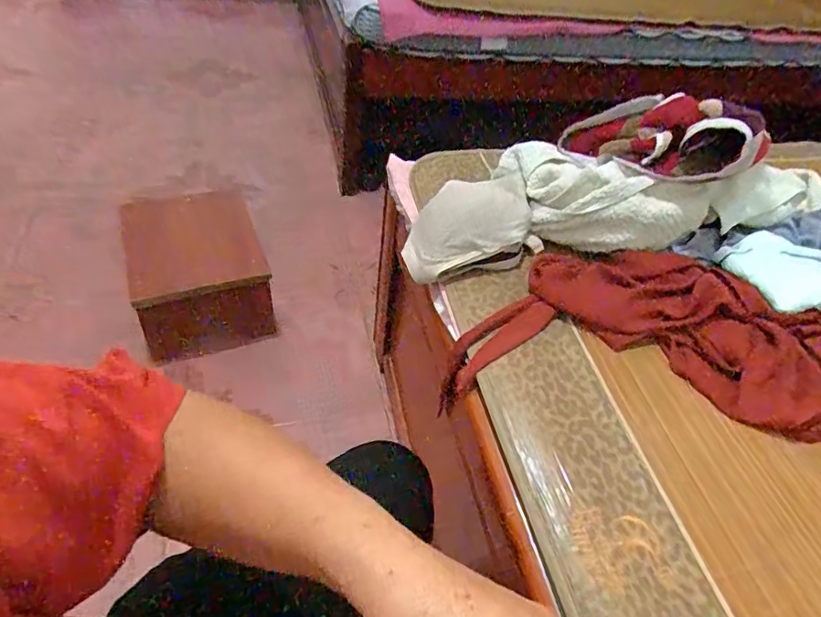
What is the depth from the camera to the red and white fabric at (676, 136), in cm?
65.2
